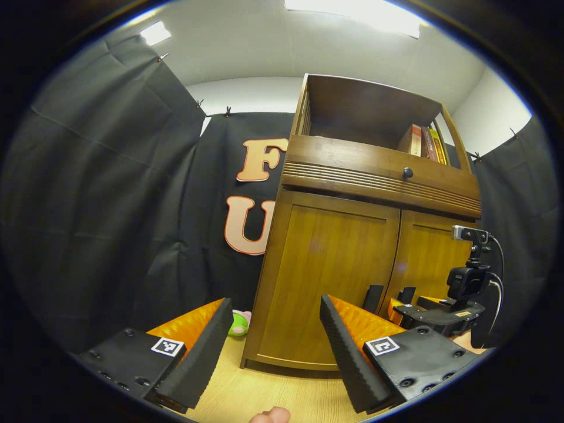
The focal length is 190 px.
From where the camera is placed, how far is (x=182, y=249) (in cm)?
109.8

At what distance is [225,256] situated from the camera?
44.60 inches

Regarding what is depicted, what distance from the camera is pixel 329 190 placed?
0.383m

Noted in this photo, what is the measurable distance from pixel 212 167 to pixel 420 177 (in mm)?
1220

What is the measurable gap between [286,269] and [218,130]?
1376mm

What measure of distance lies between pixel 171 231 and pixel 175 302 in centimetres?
55.3

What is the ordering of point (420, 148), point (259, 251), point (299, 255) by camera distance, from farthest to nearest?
point (259, 251) → point (420, 148) → point (299, 255)

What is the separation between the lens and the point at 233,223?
45.58 inches

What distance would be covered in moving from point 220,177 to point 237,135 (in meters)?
0.403

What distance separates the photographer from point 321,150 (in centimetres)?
40.2

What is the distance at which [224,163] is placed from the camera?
48.77 inches

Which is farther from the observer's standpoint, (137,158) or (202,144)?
(202,144)

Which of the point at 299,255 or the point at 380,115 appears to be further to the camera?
the point at 380,115

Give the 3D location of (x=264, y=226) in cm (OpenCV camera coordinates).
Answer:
(-10.6, 10.4, 114.2)

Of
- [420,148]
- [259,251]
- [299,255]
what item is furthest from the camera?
[259,251]

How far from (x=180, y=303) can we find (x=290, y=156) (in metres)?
1.245

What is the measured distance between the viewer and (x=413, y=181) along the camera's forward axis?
0.352 m

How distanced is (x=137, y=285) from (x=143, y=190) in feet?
2.120

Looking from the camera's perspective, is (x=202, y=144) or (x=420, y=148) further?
(x=202, y=144)

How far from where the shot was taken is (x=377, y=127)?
30.47 inches

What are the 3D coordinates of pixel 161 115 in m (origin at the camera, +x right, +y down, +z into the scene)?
(-0.790, -0.732, 0.898)

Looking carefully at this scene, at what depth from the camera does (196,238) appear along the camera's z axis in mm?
1139

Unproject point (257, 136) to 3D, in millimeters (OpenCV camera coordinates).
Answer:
(-174, -628, 1267)
